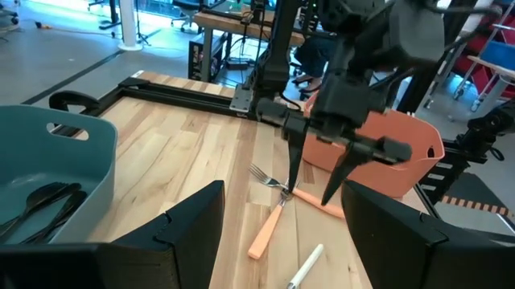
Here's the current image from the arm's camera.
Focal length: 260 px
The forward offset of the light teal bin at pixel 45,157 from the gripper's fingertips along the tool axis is 26.3 centimeters.
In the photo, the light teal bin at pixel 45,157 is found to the left of the gripper.
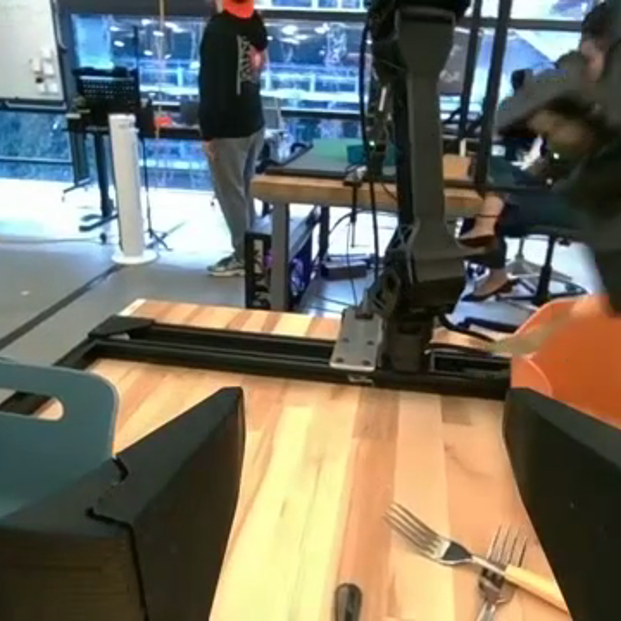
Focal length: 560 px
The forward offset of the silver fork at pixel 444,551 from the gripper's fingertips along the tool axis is 22.0 centimeters.
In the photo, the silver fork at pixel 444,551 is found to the right of the gripper.
